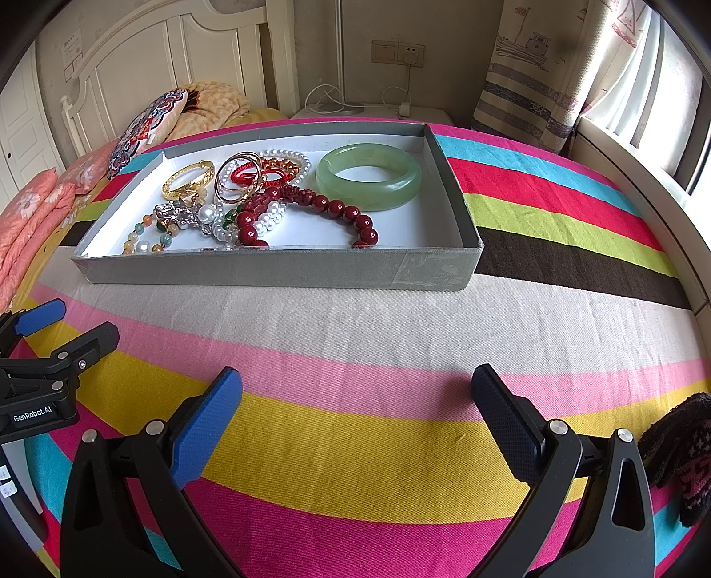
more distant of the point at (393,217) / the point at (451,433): point at (393,217)
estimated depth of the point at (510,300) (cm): 14
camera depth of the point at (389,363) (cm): 12
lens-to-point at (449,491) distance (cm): 9
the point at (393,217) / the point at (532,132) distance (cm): 60
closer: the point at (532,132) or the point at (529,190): point at (529,190)
